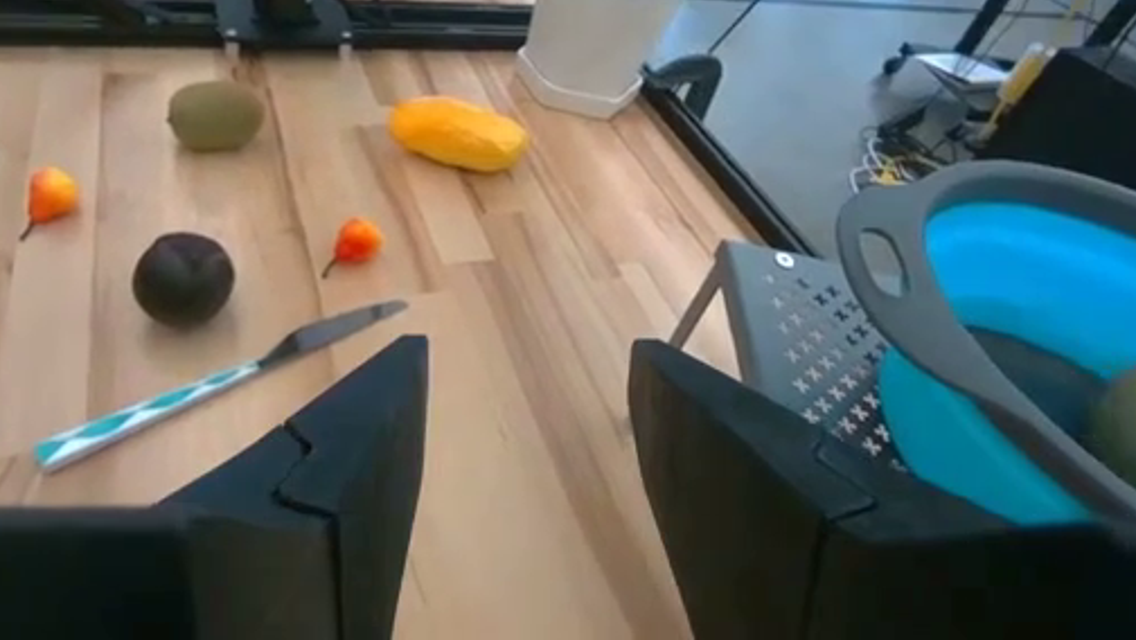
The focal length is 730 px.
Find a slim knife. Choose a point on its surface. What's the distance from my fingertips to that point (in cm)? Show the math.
Where the fingertips would meet: pixel (546, 363), depth ≈ 10.9 cm
Slim knife: pixel (102, 433), depth ≈ 38.0 cm
Ahead = object depth − fingertip depth = 38.0 − 10.9 = 27.1 cm
Right of the fingertips ≈ -20.5 cm
Down from the fingertips ≈ 8.3 cm
Straight-line distance = √(ahead² + right² + down²) = √(27.1² + (-20.5)² + 8.3²) = 35.0 cm
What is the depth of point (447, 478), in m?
0.412
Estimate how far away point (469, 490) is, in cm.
41.0
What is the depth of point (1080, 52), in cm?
201.5
